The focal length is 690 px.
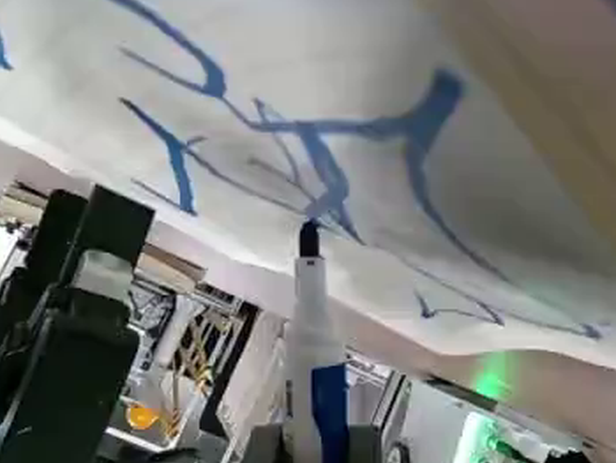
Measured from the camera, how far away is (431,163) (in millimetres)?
80

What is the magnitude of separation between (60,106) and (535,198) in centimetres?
8.2

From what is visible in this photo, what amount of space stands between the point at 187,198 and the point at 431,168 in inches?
3.42

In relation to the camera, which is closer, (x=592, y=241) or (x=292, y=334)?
(x=592, y=241)

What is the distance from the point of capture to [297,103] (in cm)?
7.9

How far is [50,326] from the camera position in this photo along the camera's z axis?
206mm

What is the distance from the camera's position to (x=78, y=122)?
4.94 inches

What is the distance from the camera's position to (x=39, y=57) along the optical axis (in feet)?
0.331

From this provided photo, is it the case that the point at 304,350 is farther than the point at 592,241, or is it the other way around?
the point at 304,350

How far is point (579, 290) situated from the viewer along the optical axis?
108 mm

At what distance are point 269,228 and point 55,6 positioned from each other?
8.6cm

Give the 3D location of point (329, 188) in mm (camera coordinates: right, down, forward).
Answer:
(3, -7, 106)

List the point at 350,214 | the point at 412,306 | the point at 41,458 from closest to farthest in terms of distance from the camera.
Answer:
the point at 350,214, the point at 412,306, the point at 41,458

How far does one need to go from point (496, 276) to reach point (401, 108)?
5.6cm

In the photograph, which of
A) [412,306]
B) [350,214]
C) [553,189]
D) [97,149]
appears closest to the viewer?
[553,189]

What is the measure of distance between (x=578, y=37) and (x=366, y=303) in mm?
154

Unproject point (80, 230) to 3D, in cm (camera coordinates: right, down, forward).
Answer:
(-7.4, 0.0, 22.8)

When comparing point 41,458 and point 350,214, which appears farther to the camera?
point 41,458

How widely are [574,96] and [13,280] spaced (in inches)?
11.31

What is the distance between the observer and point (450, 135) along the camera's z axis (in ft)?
0.233

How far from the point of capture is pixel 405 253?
0.418 feet

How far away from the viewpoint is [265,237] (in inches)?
6.83

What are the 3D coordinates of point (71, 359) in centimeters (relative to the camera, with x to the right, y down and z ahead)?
(-6.9, 3.7, 20.7)
